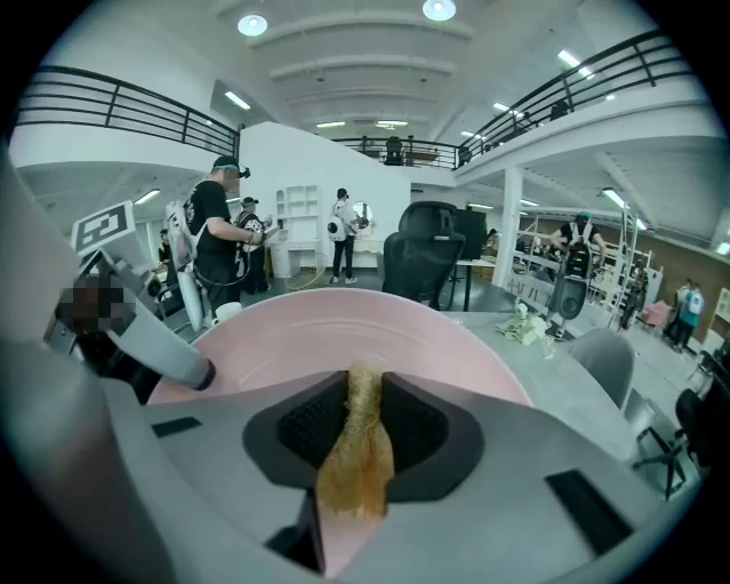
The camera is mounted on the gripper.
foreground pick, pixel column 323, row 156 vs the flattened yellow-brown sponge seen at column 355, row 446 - The flattened yellow-brown sponge seen at column 355, row 446.
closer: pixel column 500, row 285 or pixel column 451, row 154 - Pixel column 500, row 285.
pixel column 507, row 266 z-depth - 262 centimetres.
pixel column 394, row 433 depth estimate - 9 centimetres.
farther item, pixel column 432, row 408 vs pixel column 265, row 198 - Pixel column 265, row 198.
